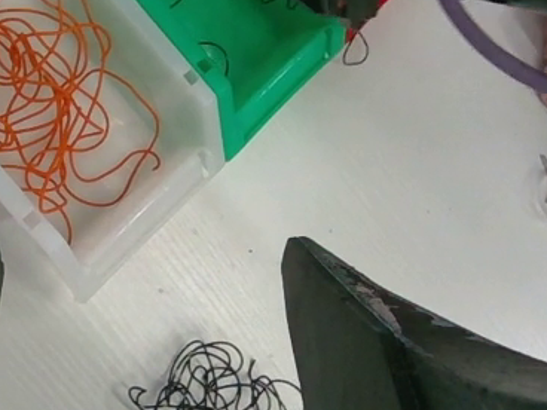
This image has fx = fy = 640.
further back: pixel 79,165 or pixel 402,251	pixel 402,251
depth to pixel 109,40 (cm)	35
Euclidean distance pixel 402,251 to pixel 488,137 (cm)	12
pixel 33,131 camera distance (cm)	36
